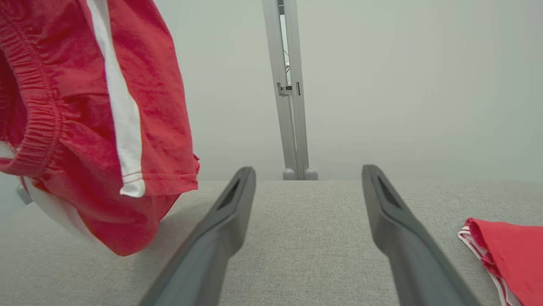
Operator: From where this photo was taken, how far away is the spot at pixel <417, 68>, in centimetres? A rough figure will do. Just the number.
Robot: 62
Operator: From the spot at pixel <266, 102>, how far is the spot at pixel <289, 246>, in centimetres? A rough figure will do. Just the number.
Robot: 49
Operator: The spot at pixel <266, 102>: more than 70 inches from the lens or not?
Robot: No.
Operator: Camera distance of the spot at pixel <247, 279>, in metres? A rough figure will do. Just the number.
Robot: 0.31
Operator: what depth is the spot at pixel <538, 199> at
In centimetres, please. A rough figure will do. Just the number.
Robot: 37
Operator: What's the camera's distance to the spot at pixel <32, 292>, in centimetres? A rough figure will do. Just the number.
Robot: 35
